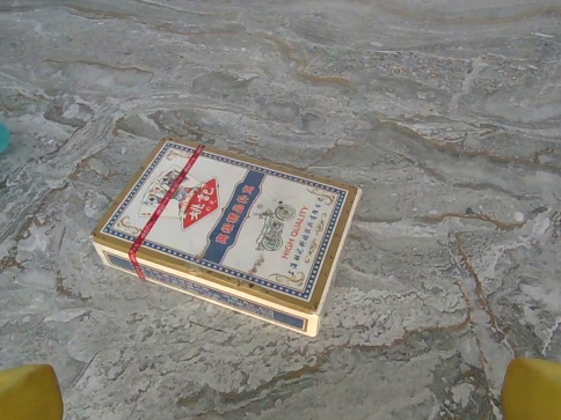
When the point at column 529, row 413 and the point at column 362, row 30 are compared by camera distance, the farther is the point at column 362, row 30.
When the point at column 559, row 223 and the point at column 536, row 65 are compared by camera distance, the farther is the point at column 536, row 65.
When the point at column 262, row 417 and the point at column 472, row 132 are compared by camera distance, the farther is the point at column 472, row 132.
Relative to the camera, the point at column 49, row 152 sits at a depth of 217 millimetres.
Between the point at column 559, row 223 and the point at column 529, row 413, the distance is 134 millimetres.
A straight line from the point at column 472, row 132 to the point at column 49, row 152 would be 209 millimetres long.
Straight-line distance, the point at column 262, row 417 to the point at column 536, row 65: 249 millimetres.
